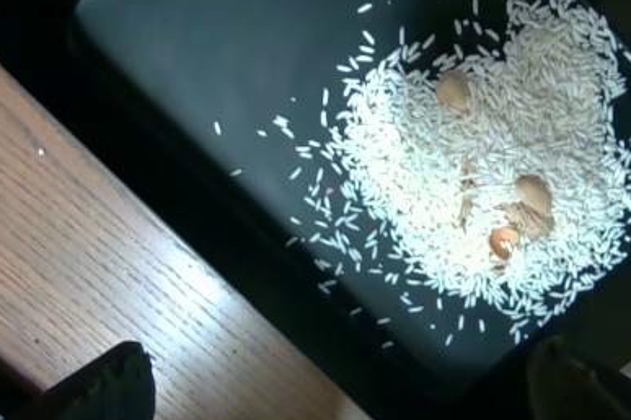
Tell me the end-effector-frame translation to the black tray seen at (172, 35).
7.0 centimeters to the left, then 2.9 centimeters up, then 16.1 centimeters forward.
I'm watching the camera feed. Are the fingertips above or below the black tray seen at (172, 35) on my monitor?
Below.
